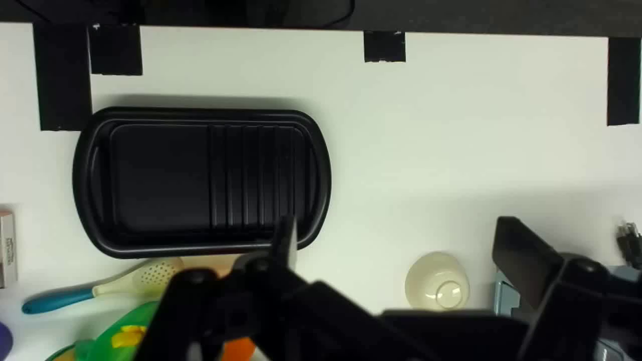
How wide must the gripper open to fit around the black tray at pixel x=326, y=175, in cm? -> 15.5
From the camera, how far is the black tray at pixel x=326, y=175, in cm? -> 40.3
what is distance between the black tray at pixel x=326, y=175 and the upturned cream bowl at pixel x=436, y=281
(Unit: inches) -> 7.3
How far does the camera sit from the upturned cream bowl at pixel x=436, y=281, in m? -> 0.440
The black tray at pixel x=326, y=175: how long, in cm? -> 25.8
